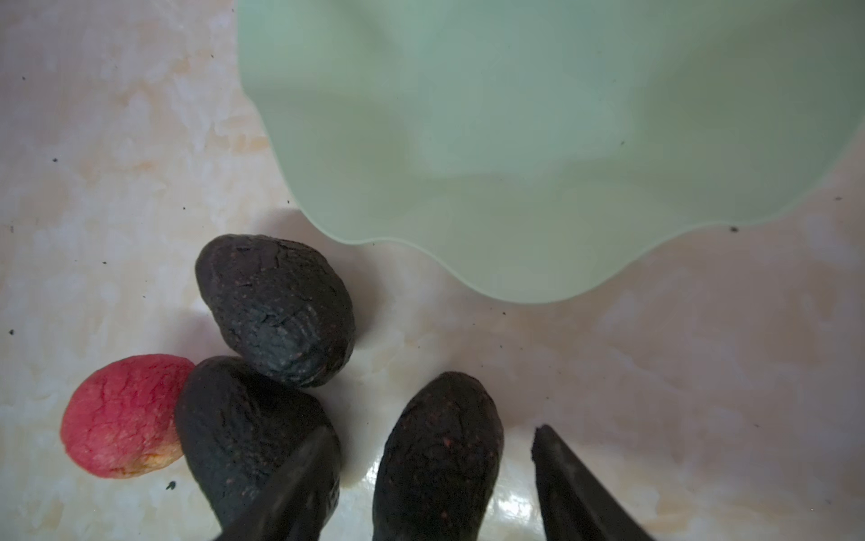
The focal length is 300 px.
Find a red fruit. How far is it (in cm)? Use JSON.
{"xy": [118, 434], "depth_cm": 13.3}
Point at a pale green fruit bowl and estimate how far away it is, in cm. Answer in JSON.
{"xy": [524, 138], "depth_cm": 15.4}
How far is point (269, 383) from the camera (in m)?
0.148
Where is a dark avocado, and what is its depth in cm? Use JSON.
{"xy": [275, 294], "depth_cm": 12.3}
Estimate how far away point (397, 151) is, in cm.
15.8
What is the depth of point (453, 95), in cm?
16.5
